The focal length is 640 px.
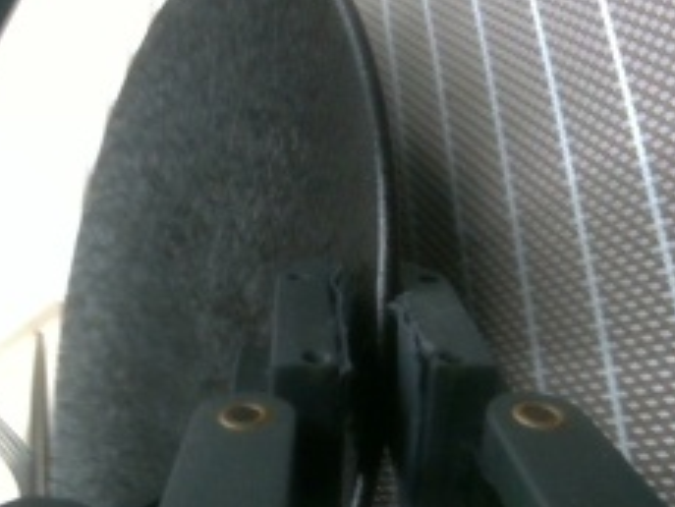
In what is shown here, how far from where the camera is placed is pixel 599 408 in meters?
0.109

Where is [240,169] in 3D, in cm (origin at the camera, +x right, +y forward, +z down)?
(-3.0, 19.5, -2.6)

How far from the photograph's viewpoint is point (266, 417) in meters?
0.068

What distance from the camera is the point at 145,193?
236mm

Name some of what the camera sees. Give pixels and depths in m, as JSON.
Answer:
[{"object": "plate", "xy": [240, 210], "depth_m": 0.195}]

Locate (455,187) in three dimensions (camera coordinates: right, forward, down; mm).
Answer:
(25, 141, -14)

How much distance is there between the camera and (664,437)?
0.330ft

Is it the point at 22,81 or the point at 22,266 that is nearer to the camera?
the point at 22,266

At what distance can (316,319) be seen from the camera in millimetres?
85

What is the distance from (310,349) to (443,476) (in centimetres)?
2.2

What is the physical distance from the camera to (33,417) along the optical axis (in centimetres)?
30.8

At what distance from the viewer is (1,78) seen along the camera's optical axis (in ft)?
1.803

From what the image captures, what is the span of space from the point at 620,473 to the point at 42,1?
0.542 metres

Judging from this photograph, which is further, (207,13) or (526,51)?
(207,13)

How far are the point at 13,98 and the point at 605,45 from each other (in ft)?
1.636

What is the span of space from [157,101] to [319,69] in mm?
92

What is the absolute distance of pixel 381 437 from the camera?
0.090 meters

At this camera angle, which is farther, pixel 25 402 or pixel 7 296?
pixel 7 296
